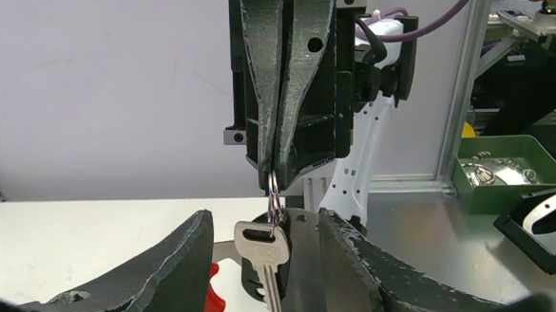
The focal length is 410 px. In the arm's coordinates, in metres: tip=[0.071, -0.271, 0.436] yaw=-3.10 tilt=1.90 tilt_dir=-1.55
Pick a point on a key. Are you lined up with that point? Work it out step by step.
Key: at (264, 255)
Going straight down, the gripper lands: below the image
Offset right in the image ≈ -0.003 m
Offset up in the image ≈ 0.009 m
Image right, in the arm's axes = (cos(yaw), sin(yaw)) = (cos(-3.10), sin(-3.10)) = (-0.999, -0.042)
Image up, in the arm's axes = (-sin(yaw), cos(yaw)) = (0.042, -0.999)
Move = offset right · image right + offset up · image up = -0.003 · (-0.999, -0.042) + 0.009 · (0.042, -0.999) = (0.003, -0.009) m
Target = tip + move = (0.071, -0.271) + (0.003, -0.009) = (0.074, -0.280) m
Distance to move = √(0.003² + (-0.009)²) = 0.009 m
Lined up (within 0.02 m)? 0.009 < 0.02, so yes
